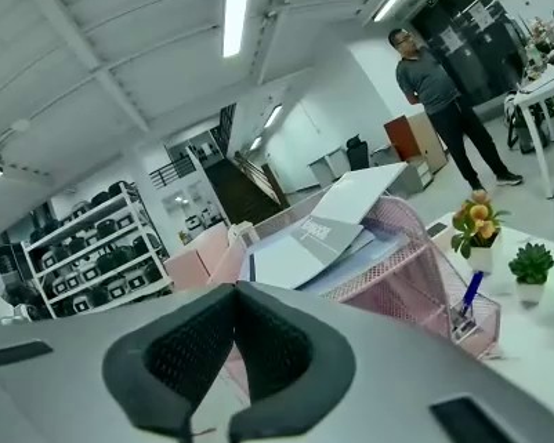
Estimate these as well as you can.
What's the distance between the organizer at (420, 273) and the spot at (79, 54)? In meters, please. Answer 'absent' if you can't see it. 2.17 meters
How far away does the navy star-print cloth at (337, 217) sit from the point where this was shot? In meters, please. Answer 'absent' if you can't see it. absent
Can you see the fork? no
